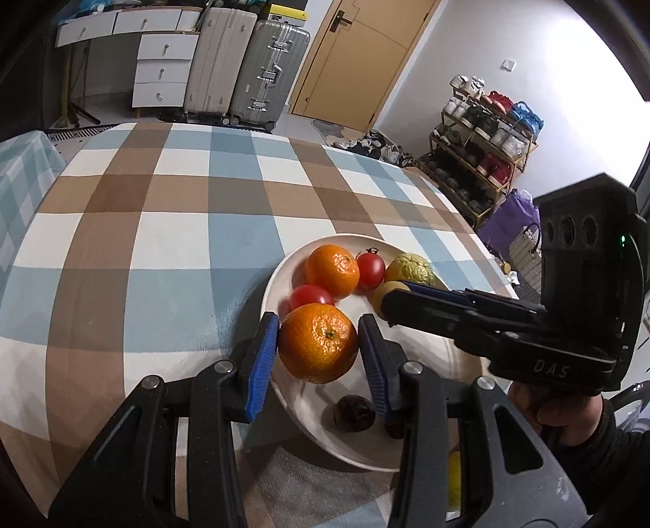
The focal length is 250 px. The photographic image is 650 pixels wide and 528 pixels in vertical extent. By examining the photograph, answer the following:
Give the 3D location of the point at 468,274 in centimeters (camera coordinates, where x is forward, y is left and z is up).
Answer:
(33.8, -21.9, -1.8)

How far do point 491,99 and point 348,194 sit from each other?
64.06 inches

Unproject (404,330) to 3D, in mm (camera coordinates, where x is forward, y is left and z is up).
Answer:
(211, -71, -59)

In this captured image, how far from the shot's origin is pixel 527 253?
0.868 m

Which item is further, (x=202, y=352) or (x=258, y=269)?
(x=258, y=269)

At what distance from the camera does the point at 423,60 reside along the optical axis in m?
1.752

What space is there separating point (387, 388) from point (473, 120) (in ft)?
5.811

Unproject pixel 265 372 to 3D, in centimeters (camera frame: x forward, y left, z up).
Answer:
(9.0, 2.3, -4.3)

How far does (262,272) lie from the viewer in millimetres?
198

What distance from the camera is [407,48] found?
1.696 metres

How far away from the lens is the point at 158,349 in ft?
0.407

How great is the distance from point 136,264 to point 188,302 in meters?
0.054

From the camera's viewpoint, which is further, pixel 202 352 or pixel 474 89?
pixel 474 89

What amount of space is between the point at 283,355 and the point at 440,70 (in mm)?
2637

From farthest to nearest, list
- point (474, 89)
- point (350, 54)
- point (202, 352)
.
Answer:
point (350, 54) > point (474, 89) > point (202, 352)

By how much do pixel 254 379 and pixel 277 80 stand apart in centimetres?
168.9

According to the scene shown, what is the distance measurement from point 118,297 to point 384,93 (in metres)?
2.793

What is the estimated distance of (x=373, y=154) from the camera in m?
1.679

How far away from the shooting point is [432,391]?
68mm

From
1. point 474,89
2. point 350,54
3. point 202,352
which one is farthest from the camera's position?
point 350,54

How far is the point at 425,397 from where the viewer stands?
0.215ft

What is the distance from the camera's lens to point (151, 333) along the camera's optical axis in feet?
0.420

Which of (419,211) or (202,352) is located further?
(419,211)
